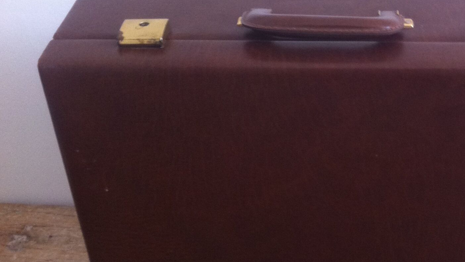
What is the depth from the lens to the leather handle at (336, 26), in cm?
70.5
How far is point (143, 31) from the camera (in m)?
0.71
